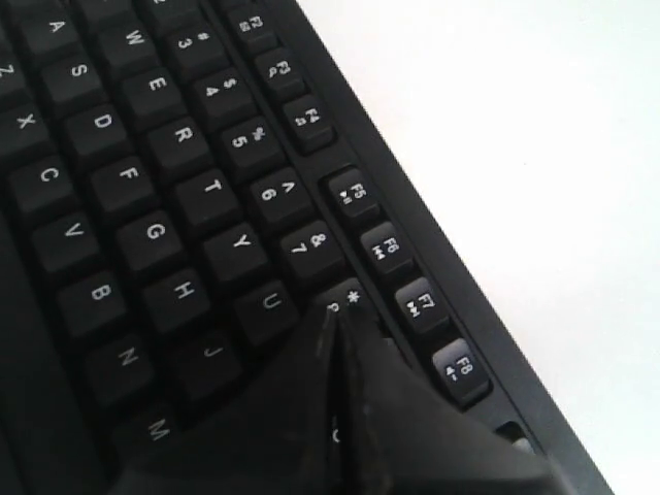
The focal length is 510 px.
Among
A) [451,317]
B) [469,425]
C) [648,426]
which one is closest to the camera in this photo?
[469,425]

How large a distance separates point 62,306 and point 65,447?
34 millimetres

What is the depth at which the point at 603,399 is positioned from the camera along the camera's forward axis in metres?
0.163

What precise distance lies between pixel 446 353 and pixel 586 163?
0.106 metres

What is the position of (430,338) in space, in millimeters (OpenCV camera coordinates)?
(27, 30, 138)

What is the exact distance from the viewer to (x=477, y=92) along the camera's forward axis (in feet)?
0.655

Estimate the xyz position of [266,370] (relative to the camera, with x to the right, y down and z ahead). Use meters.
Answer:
(-0.010, 0.024, 0.085)

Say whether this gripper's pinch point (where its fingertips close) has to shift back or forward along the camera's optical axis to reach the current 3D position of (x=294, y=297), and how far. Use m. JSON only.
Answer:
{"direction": "forward", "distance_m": 0.020}

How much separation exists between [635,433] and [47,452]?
0.548ft

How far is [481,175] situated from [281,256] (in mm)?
86

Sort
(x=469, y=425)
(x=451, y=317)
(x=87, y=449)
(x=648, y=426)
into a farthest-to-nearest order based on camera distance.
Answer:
(x=648, y=426)
(x=451, y=317)
(x=87, y=449)
(x=469, y=425)

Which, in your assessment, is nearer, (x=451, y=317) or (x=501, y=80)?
(x=451, y=317)

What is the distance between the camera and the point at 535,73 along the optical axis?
0.207m

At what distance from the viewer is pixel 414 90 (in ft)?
0.643

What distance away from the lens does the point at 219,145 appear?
5.97 inches

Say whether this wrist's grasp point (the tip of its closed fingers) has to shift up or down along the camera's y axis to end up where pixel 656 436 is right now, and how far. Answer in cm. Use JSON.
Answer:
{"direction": "down", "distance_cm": 3.2}

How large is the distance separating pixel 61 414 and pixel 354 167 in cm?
10.0

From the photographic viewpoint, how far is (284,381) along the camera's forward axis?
0.081 meters

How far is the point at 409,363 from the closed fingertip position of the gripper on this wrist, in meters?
0.026

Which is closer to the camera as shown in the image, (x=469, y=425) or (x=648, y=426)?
(x=469, y=425)

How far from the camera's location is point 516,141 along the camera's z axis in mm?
194

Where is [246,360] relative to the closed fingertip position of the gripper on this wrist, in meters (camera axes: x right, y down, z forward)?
(-0.023, 0.001, 0.013)

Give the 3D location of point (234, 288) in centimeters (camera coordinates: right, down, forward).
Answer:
(-2.6, 1.7, 13.8)

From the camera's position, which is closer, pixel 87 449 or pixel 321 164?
pixel 87 449

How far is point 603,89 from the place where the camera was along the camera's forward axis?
208mm

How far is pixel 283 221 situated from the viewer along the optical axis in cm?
14.5

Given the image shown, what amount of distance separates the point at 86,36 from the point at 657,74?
22.1 centimetres
